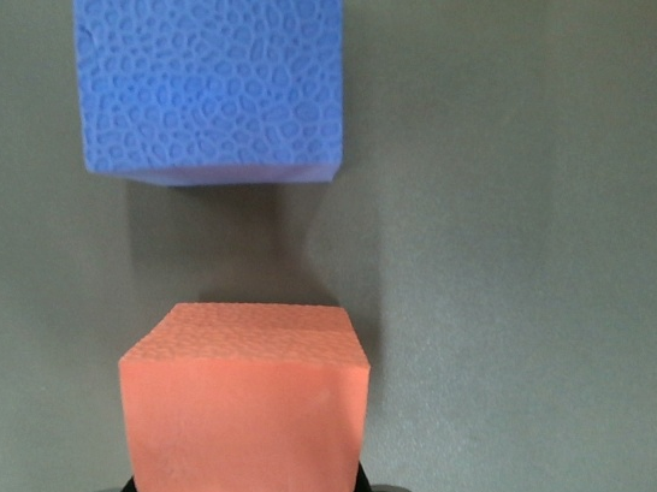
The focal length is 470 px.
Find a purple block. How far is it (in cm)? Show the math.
Position in the image: (208, 87)
Endpoints: (78, 93), (342, 93)
Size in the image = 342 - 78 = 264 px
Physical size ≈ 5.7 cm
Depth = focal length · physical size / size in the image = 470 · 5.7 / 264 = 10.1 cm
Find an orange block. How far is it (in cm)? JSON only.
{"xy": [243, 445], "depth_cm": 10.7}
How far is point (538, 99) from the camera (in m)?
0.153
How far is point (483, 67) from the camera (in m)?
0.153
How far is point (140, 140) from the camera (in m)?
0.102
